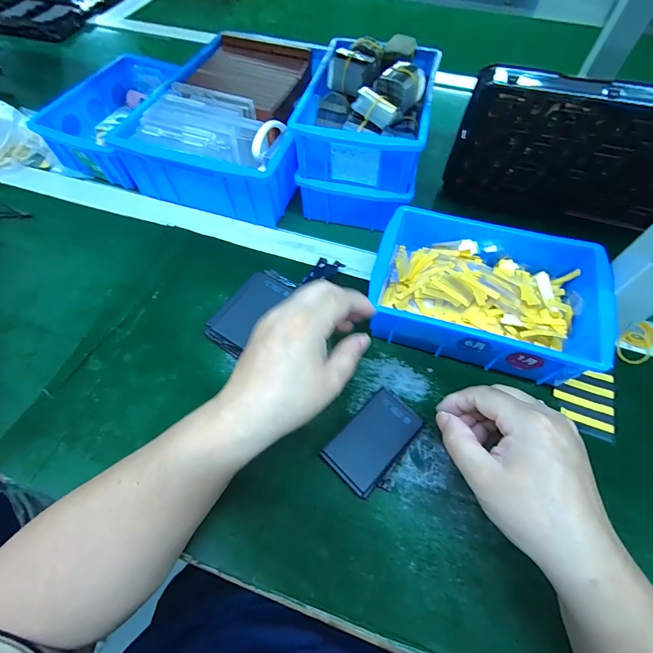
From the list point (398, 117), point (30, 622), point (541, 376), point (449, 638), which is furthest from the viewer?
point (398, 117)

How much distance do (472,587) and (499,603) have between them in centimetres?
2.0

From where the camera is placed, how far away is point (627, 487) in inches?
11.65

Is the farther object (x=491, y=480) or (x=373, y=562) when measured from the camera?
(x=373, y=562)

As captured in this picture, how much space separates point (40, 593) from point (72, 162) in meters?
0.500

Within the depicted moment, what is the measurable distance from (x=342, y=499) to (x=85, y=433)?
230 mm

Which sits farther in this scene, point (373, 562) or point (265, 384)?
point (373, 562)

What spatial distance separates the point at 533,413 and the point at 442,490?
0.391ft

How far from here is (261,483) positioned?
11.64 inches

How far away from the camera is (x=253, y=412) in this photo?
8.39 inches

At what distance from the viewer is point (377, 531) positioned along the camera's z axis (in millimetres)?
272

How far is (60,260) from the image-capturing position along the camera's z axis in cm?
40.3

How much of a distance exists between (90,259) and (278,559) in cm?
37.6

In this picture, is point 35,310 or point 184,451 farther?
point 35,310

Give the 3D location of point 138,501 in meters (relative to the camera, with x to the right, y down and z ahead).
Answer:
(-0.113, 0.106, 0.213)

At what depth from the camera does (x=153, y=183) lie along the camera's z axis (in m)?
0.443

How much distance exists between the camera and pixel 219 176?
1.263 ft

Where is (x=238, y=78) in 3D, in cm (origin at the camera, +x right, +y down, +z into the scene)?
(-15.4, -43.2, 61.4)

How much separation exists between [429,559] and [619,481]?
18.1 cm

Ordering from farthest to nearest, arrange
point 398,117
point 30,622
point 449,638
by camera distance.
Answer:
point 398,117
point 449,638
point 30,622

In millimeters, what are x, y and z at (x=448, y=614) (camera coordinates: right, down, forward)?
(86, 202, 247)

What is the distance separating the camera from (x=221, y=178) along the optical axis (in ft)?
1.283

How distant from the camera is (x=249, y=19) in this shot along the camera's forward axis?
2.480 ft
